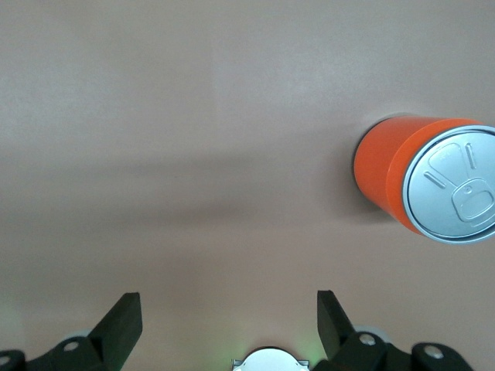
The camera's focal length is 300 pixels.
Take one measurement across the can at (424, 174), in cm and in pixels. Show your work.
Actual size: about 18.0 cm
Endpoints: (424, 117), (424, 235)
Size in the image = 235 - 117 = 118 px
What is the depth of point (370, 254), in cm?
64.7
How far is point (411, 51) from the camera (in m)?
0.55
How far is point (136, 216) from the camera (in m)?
0.65
